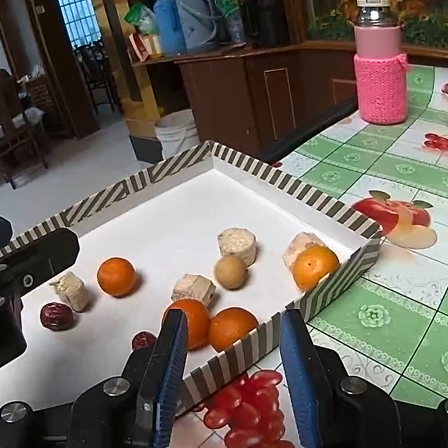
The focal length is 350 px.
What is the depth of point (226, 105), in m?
1.554
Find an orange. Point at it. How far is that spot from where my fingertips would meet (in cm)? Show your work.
Where the fingertips would meet: pixel (230, 329), depth ~ 12.9 cm
Orange: pixel (232, 324), depth ~ 20.0 cm
Ahead = object depth - fingertip depth = 20.0 - 12.9 = 7.1 cm
Right of the fingertips ~ 0.2 cm
Down from the fingertips ~ 1.7 cm
Distance = sqrt(ahead**2 + right**2 + down**2) = sqrt(7.1**2 + 0.2**2 + 1.7**2) = 7.3 cm
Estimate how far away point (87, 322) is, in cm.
25.0
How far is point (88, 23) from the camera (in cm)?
378.6
